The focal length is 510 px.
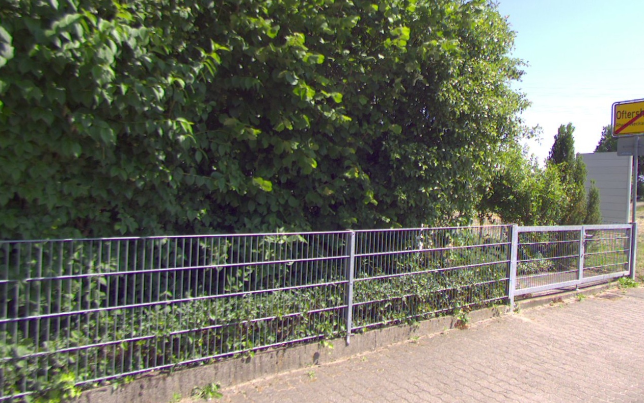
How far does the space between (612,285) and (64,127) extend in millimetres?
7652

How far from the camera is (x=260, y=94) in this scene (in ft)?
12.9

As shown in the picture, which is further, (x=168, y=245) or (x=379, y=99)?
(x=379, y=99)

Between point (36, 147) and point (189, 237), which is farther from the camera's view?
point (189, 237)

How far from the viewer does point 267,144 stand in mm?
3977

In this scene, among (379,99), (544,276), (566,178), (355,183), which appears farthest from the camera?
(566,178)

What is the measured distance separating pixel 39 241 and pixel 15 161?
431 millimetres

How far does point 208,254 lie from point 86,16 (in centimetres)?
183

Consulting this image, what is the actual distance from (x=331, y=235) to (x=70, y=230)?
246 cm

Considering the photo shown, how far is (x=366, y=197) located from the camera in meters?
5.23

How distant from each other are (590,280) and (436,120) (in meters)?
4.03

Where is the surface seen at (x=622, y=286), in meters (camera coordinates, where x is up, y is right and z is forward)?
(-1.26, 4.63, 7.55)

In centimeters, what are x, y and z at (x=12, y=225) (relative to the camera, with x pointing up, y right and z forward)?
(-12, -167, 284)

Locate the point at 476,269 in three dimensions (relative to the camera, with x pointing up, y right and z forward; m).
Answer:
(-0.85, 2.01, 6.48)

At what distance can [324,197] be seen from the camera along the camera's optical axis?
465cm

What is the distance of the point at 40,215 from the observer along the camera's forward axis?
303cm

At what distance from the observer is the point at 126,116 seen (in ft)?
10.1

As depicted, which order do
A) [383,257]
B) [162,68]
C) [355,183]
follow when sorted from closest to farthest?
[162,68] < [355,183] < [383,257]

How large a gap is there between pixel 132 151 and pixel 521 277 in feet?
20.3

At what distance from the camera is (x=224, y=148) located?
4085 millimetres

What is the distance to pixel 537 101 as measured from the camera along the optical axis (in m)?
6.10

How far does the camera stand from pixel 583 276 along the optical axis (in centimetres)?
787

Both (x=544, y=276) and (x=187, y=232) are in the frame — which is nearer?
(x=187, y=232)
